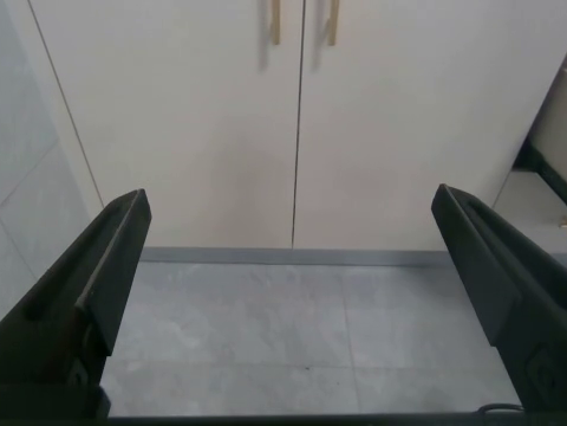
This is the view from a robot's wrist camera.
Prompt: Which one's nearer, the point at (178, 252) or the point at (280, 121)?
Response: The point at (280, 121).

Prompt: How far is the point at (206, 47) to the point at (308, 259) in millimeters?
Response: About 596 millimeters.

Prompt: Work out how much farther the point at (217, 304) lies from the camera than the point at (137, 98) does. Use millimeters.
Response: About 272 millimeters.

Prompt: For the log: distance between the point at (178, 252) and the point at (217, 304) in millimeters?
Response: About 175 millimeters.

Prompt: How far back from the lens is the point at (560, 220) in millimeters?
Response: About 878 millimeters.

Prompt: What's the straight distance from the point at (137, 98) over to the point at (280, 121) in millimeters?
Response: About 252 millimeters.

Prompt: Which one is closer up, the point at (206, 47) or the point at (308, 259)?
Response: The point at (206, 47).

